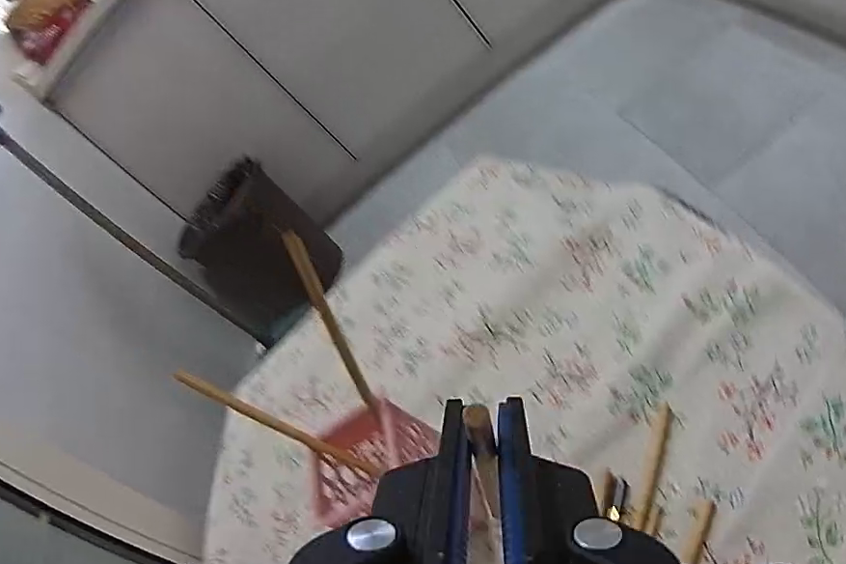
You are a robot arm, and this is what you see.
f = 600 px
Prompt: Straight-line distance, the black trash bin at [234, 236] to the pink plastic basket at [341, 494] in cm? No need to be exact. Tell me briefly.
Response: About 82 cm apart.

